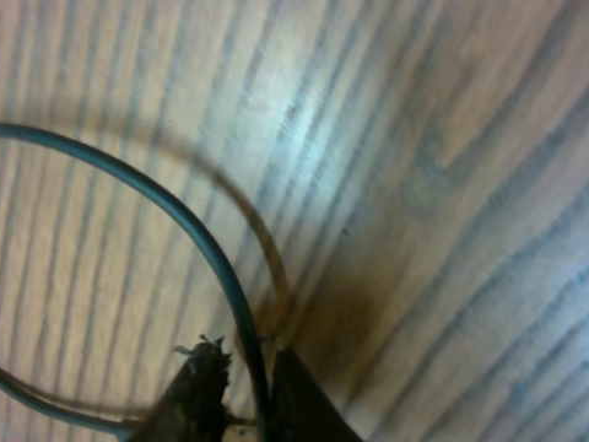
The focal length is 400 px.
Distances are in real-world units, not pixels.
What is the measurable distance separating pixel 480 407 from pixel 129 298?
0.097 m

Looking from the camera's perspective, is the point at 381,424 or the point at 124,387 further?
the point at 124,387

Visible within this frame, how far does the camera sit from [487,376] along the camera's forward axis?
3.78 inches

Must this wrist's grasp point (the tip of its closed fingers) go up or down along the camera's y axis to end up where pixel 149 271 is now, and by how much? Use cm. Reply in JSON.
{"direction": "up", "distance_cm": 2.0}

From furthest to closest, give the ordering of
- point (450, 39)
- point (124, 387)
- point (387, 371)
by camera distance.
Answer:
1. point (124, 387)
2. point (387, 371)
3. point (450, 39)

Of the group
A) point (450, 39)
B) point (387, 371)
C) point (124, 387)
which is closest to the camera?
point (450, 39)

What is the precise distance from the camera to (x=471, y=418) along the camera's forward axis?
0.099m

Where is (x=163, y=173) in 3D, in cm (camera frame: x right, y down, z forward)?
(-3.5, -1.3, 10.3)

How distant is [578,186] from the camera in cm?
8.2

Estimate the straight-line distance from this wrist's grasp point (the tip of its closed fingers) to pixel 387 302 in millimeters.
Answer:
35

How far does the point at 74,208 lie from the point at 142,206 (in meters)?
0.025

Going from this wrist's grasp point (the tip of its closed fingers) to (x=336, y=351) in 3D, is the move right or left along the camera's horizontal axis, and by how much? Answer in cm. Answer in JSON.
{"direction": "right", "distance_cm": 2.1}

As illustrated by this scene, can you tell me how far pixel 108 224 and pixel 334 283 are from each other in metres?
0.067

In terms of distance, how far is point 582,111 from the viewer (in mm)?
79

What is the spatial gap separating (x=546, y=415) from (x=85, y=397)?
0.445 feet

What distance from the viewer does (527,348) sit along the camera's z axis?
0.303ft

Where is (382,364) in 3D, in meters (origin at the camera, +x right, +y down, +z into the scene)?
(0.021, 0.035, 0.101)

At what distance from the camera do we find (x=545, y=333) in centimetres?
9.1

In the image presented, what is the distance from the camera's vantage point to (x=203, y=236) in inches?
4.06

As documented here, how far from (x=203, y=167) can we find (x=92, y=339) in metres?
0.072

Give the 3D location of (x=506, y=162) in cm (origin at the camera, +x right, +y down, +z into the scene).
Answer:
(4.2, -1.2, 8.4)

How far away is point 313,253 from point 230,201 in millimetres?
25

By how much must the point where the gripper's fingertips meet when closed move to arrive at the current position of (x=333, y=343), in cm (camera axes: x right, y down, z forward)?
(2.0, -0.3, 0.9)

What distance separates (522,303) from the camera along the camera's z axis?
0.090m

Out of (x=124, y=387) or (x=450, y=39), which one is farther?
(x=124, y=387)

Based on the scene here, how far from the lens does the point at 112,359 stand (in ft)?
0.408

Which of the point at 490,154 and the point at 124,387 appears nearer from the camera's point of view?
the point at 490,154
